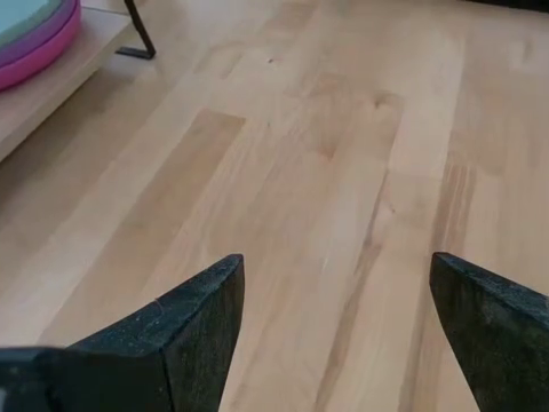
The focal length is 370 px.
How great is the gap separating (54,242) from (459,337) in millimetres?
303

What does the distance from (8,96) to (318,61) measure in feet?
0.949

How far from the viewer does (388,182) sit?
303 mm

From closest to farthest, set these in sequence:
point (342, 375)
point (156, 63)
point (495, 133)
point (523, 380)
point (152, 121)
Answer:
1. point (523, 380)
2. point (342, 375)
3. point (495, 133)
4. point (152, 121)
5. point (156, 63)

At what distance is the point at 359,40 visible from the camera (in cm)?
41.8

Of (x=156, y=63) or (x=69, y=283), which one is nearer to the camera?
(x=69, y=283)

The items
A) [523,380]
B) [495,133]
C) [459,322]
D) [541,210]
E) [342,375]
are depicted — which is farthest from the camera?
[495,133]

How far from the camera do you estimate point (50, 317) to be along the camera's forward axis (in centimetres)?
26.4

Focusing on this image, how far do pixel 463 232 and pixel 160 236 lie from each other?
23.2cm

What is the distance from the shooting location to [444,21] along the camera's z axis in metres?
0.429

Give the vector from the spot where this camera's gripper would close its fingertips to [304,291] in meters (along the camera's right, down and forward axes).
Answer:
(0.003, 0.039, 0.148)

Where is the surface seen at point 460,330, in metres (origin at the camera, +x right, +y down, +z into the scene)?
(0.045, 0.030, 0.086)

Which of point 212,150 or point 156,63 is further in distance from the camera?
point 156,63

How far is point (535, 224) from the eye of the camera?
0.268 m

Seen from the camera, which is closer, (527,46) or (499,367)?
(499,367)

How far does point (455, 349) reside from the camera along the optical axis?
0.292ft

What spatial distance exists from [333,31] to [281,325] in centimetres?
34.7

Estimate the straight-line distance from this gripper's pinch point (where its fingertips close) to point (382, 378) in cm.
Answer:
14.8

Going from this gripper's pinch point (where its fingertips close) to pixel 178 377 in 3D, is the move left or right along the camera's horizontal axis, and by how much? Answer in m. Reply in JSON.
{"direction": "left", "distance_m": 0.036}

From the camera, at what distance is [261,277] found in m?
0.266

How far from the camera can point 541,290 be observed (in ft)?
0.786

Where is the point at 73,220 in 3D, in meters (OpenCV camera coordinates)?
(-0.160, 0.012, 0.309)

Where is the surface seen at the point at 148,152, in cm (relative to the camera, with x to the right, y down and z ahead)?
(-11.3, -4.8, 34.5)

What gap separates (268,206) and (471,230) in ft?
0.520

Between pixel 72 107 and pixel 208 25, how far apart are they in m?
0.185

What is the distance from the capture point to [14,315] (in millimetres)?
267

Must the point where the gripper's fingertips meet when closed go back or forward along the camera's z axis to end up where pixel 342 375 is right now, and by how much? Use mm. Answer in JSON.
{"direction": "forward", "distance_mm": 115}
